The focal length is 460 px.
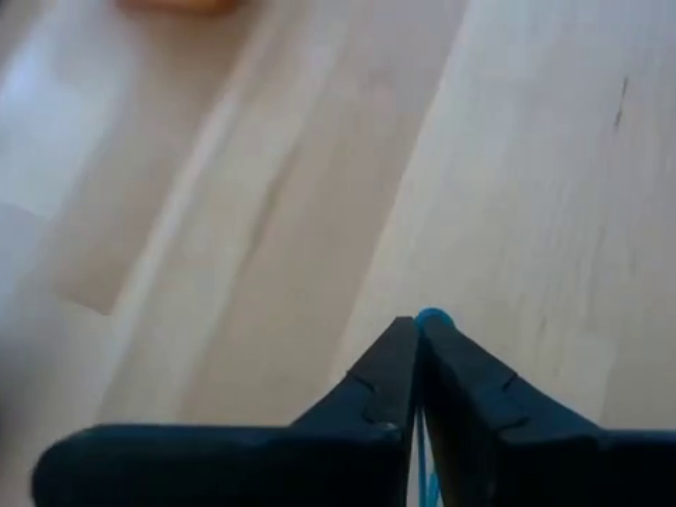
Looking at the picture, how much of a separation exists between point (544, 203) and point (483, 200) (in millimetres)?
22

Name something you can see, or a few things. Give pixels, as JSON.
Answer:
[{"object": "thin teal band", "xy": [430, 320]}]

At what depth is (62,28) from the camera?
22.6 cm

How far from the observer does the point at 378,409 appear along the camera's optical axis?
0.062 meters

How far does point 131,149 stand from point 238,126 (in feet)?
0.151

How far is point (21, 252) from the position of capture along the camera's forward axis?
19.2cm

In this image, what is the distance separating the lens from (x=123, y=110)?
203mm

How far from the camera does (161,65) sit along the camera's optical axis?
20.8 centimetres

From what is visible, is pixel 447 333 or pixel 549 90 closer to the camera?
pixel 447 333

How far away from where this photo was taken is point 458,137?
0.175 m

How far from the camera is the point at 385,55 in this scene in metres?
0.192

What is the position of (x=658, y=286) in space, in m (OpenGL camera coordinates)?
(0.108, -0.011, -0.144)

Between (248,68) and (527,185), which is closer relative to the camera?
(527,185)

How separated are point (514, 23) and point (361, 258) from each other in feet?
0.395

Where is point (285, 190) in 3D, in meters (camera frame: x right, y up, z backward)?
(-0.020, 0.024, -0.178)

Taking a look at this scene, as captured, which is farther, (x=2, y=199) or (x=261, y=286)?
(x=2, y=199)

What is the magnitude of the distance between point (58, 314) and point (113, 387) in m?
0.038

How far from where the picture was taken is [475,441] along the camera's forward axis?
0.214 ft
